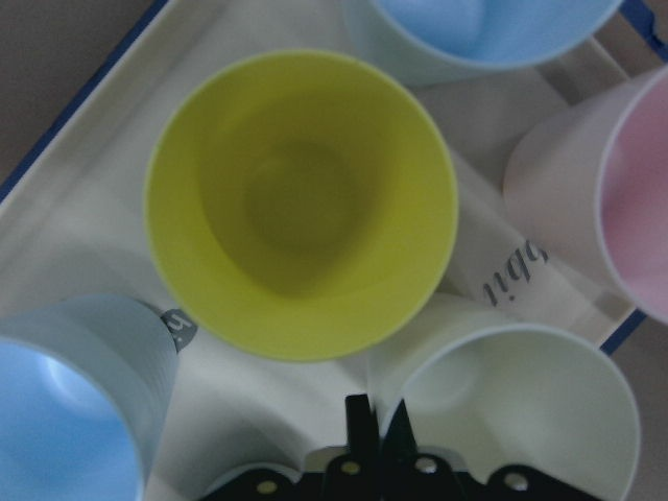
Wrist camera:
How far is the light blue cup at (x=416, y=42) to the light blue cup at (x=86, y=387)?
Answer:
7.3 inches.
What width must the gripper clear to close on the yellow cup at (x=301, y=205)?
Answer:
3.0 inches.
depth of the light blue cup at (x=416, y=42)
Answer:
4.4 inches.
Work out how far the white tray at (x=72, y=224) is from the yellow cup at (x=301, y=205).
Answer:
3.6 inches.
